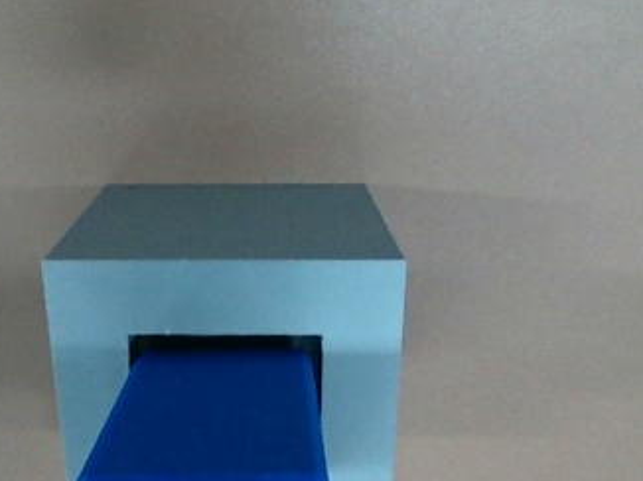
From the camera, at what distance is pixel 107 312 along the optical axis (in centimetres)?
19.0

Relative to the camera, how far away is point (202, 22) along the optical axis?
24.8cm

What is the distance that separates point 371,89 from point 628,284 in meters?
0.119

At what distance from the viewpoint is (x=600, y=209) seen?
0.277 metres

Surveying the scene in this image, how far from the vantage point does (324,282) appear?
19.2 cm

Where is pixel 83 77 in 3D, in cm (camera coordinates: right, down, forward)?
(-7.9, -5.4, 25.0)

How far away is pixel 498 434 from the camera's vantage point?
0.981 feet

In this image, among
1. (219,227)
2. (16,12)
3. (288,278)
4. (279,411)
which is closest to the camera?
(279,411)

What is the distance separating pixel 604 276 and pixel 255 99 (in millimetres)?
142

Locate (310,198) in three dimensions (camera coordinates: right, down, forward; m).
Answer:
(-0.004, -0.014, 0.248)

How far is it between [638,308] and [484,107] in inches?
3.82

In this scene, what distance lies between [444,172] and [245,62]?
0.078 metres

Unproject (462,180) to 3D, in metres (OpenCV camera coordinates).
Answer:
(0.048, -0.021, 0.270)

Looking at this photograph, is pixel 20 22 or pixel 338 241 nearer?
pixel 338 241

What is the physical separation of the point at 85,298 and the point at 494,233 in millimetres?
150

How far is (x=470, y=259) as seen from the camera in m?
0.278

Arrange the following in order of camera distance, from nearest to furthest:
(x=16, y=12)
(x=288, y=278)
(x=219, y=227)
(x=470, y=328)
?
(x=288, y=278)
(x=219, y=227)
(x=16, y=12)
(x=470, y=328)

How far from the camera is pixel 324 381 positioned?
0.658 feet

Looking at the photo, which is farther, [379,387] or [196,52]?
[196,52]

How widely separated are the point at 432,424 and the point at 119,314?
0.151 metres

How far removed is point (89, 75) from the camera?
250 millimetres

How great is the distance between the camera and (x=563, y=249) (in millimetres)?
280
